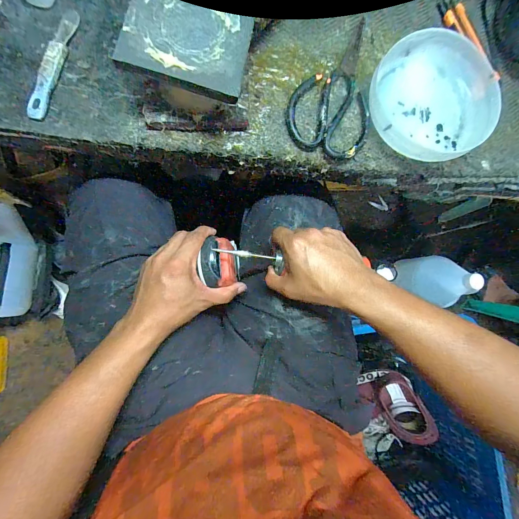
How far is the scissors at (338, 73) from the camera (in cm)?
34.9
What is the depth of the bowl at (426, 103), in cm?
35.6
